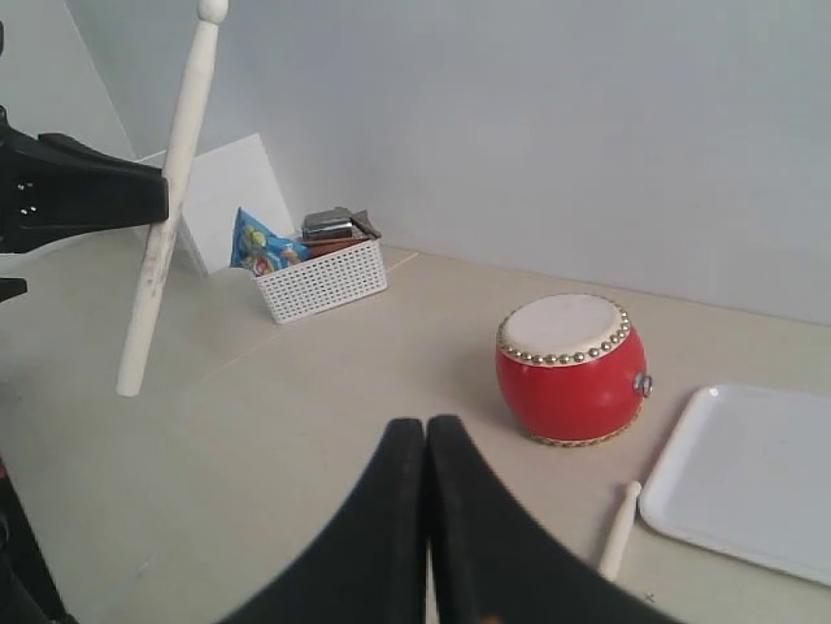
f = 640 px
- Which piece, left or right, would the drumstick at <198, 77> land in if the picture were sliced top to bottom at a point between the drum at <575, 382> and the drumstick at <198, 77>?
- Left
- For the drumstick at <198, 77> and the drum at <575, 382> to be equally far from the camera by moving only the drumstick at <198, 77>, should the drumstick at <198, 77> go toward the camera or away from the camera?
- Away from the camera
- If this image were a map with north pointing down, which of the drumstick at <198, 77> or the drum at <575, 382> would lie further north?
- The drum
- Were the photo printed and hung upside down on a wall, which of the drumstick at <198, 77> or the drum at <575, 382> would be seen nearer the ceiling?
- The drum
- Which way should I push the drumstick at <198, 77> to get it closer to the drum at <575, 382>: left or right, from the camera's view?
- Right
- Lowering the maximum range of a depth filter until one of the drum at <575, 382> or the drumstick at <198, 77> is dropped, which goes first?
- The drum
